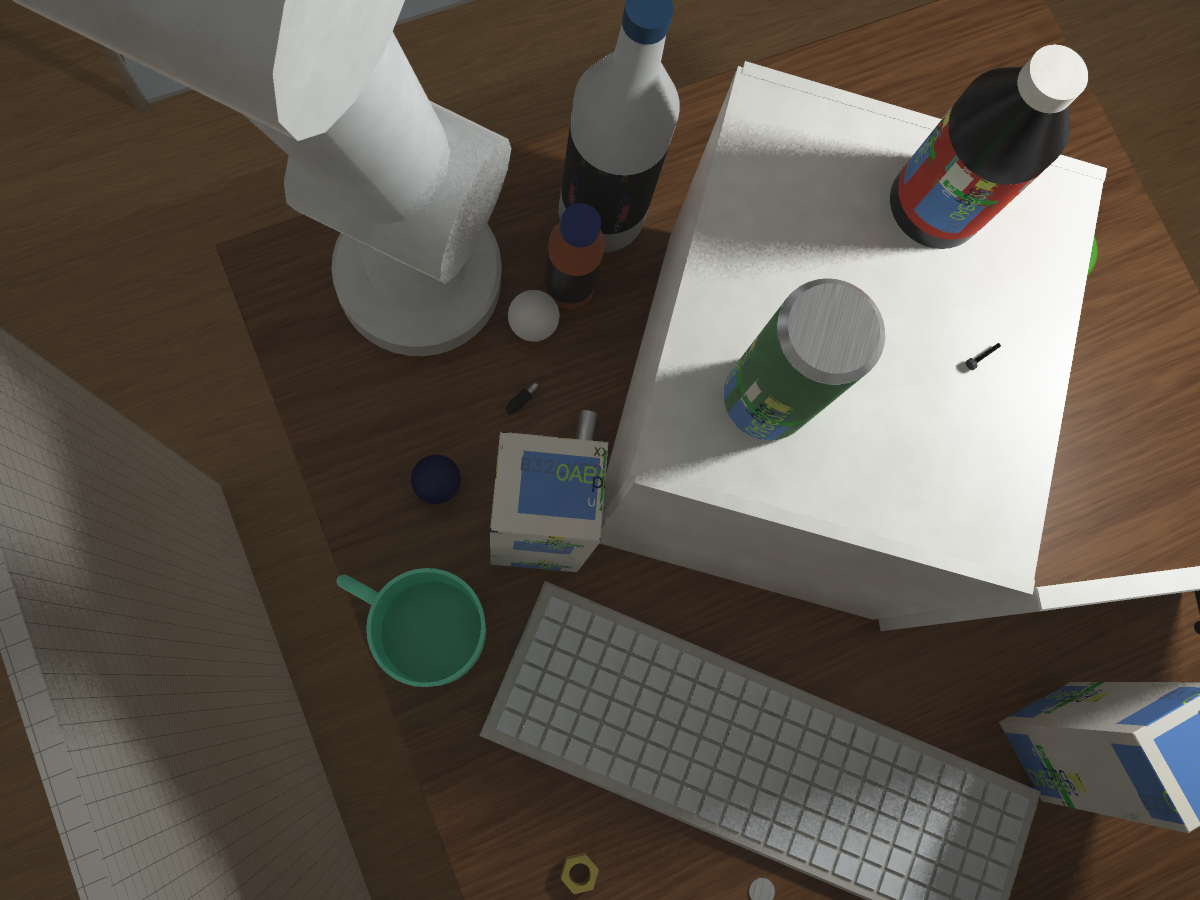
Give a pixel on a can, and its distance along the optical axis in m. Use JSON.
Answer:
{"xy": [804, 358], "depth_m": 0.518}

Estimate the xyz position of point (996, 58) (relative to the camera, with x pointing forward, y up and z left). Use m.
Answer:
(1.033, 0.368, -0.373)

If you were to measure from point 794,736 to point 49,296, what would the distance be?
140.5cm

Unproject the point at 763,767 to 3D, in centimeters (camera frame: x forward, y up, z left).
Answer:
(86.3, -24.9, -12.8)

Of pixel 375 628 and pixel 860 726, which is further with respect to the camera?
pixel 860 726

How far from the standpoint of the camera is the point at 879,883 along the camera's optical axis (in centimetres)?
85.6

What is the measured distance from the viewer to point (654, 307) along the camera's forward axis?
2.921ft

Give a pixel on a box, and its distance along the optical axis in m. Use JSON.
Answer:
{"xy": [547, 501], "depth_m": 0.701}

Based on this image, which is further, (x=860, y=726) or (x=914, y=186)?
(x=860, y=726)

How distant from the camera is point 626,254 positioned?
0.958 metres

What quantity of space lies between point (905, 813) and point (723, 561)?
25.4 centimetres

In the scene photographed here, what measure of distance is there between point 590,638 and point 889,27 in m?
0.632

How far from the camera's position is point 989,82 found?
575 mm

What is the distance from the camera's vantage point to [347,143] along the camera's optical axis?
0.527 meters

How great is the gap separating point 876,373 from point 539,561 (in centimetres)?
30.6

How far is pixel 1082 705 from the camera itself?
0.832 m

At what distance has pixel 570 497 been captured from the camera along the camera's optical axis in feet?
2.305

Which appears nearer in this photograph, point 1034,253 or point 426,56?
point 1034,253

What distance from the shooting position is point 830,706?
880 millimetres
